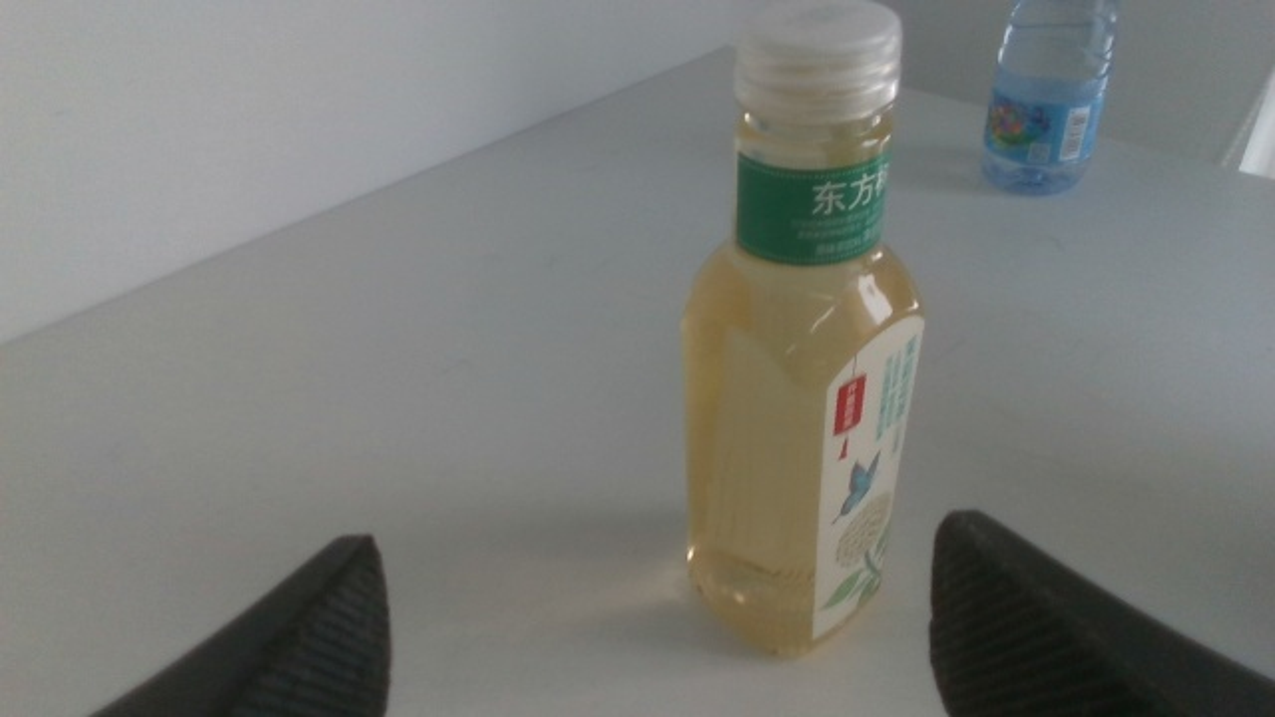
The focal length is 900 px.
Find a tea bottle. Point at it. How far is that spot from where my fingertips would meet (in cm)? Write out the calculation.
Where the fingertips would meet: pixel (675, 578), depth ≈ 11.9 cm
Tea bottle: pixel (801, 359), depth ≈ 23.2 cm
Ahead = object depth − fingertip depth = 23.2 − 11.9 = 11.3 cm
Right of the fingertips ≈ 3.6 cm
Down from the fingertips ≈ -2.9 cm
Distance = √(ahead² + right² + down²) = √(11.3² + 3.6² + (-2.9)²) = 12.2 cm
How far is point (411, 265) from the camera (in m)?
0.534
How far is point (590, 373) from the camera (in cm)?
44.3
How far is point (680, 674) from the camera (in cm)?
30.7
